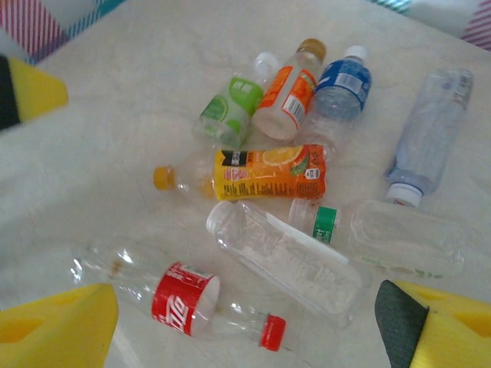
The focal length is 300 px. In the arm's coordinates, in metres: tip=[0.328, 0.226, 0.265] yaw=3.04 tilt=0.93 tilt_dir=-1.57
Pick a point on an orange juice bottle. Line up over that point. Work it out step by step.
Orange juice bottle: at (261, 172)
Where the gripper would land: (275, 323)
Error right in the picture ≈ -0.007 m
Error up in the picture ≈ 0.149 m
Picture right, in the arm's axes = (cos(yaw), sin(yaw)) = (cos(3.04), sin(3.04)) = (-0.995, 0.101)
Picture up, in the arm's axes = (-sin(yaw), cos(yaw)) = (-0.101, -0.995)
Move = error right × picture right + error up × picture up = -0.007 × (-0.995, 0.101) + 0.149 × (-0.101, -0.995) = (-0.008, -0.149) m
Goal = tip + move = (0.328, 0.226) + (-0.008, -0.149) = (0.320, 0.077) m
Distance to move = √((-0.008)² + (-0.149)²) = 0.149 m
Lined up already (within 0.02 m)? 0.149 ≥ 0.02, so no
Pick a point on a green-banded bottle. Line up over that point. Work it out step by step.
Green-banded bottle: at (376, 234)
Where the gripper would land: (275, 323)
Error right in the picture ≈ 0.101 m
Error up in the picture ≈ 0.077 m
Picture right, in the arm's axes = (cos(yaw), sin(yaw)) = (cos(3.04), sin(3.04)) = (-0.995, 0.101)
Picture up, in the arm's axes = (-sin(yaw), cos(yaw)) = (-0.101, -0.995)
Move = error right × picture right + error up × picture up = 0.101 × (-0.995, 0.101) + 0.077 × (-0.101, -0.995) = (-0.108, -0.066) m
Goal = tip + move = (0.328, 0.226) + (-0.108, -0.066) = (0.220, 0.160) m
Distance to move = √((-0.108)² + (-0.066)²) = 0.127 m
Lined up already (within 0.02 m)? 0.127 ≥ 0.02, so no
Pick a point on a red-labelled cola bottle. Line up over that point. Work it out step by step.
Red-labelled cola bottle: at (180, 303)
Where the gripper would land: (275, 323)
Error right in the picture ≈ -0.087 m
Error up in the picture ≈ 0.017 m
Picture right, in the arm's axes = (cos(yaw), sin(yaw)) = (cos(3.04), sin(3.04)) = (-0.995, 0.101)
Picture up, in the arm's axes = (-sin(yaw), cos(yaw)) = (-0.101, -0.995)
Move = error right × picture right + error up × picture up = -0.087 × (-0.995, 0.101) + 0.017 × (-0.101, -0.995) = (0.085, -0.026) m
Goal = tip + move = (0.328, 0.226) + (0.085, -0.026) = (0.413, 0.200) m
Distance to move = √(0.085² + (-0.026)²) = 0.089 m
Lined up already (within 0.02 m)? 0.089 ≥ 0.02, so no
